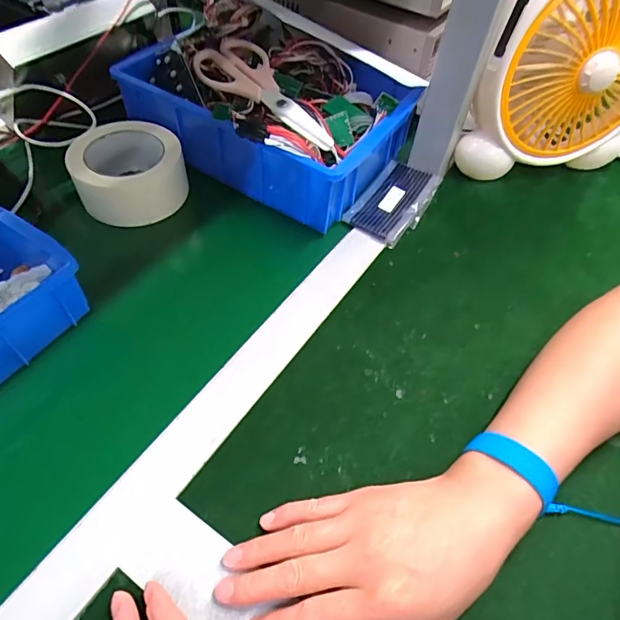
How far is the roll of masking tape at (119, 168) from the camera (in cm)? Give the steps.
Opposite edges: (68, 172), (186, 172)
Real size ≈ 12.6 cm
Apparent size = 186 − 68 = 118 px
Focal length ≈ 450 px
Distance from the camera = focal length × real size / apparent size = 450 × 12.6 / 118 = 48.1 cm
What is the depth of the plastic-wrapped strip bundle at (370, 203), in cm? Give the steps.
Opposite edges: (425, 172), (368, 235)
Real size ≈ 9.3 cm
Apparent size = √((425 − 368)² + (235 − 172)²) = 85 px
Distance from the camera = focal length × real size / apparent size = 450 × 9.3 / 85 = 49.2 cm
